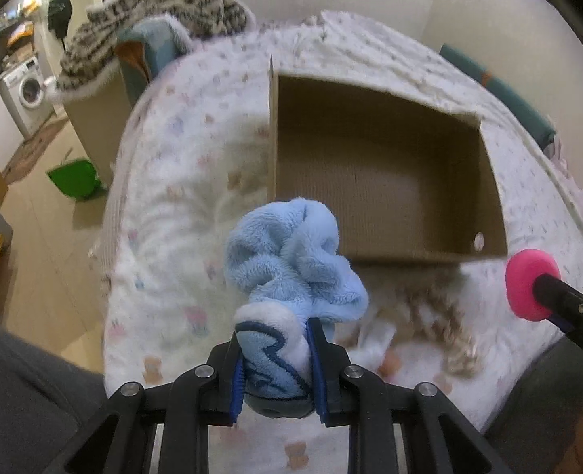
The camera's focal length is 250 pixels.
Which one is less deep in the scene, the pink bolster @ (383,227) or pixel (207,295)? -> I can't tell, because I don't see any pink bolster.
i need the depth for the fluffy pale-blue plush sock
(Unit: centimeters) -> That's 12.3 cm.
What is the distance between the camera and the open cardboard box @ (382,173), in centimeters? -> About 32.1 cm.
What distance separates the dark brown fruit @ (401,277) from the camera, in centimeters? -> I can't see the dark brown fruit here.
